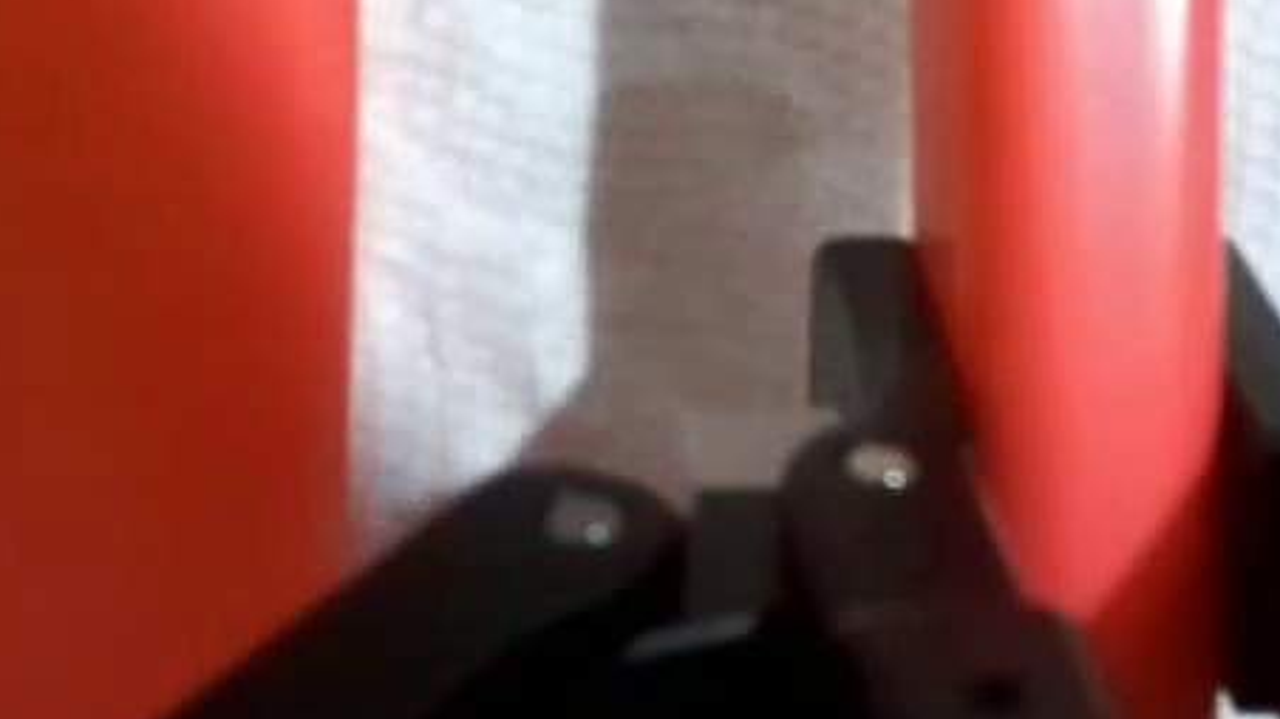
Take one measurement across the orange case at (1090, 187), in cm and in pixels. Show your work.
Physical span ≈ 2.2 cm
Edge pixels: (914, 189), (1222, 187)
Apparent span = √((1222 - 914)² + (189 - 187)²) = 308 px
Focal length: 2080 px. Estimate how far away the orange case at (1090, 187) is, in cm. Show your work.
Depth = focal length · physical span / apparent span = 2080 · 2.2 / 308 = 14.9 cm
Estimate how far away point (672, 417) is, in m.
0.215
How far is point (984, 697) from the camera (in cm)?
9.8
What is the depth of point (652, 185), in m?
0.212
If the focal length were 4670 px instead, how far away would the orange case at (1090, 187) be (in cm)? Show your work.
Depth = focal length · physical span / apparent span = 4670 · 2.2 / 308 = 33.4 cm
